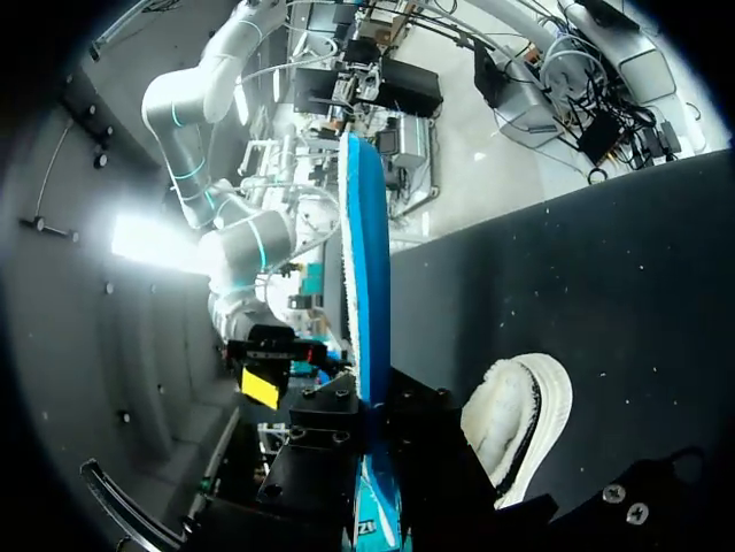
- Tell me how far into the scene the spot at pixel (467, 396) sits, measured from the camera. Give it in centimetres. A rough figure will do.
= 26
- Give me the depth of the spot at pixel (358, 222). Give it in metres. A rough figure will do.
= 0.08
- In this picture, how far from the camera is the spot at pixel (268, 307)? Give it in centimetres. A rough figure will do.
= 36
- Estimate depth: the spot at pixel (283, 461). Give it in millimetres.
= 53
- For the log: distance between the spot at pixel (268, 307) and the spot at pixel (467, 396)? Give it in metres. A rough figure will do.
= 0.31
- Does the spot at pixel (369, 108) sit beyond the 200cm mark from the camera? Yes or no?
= yes
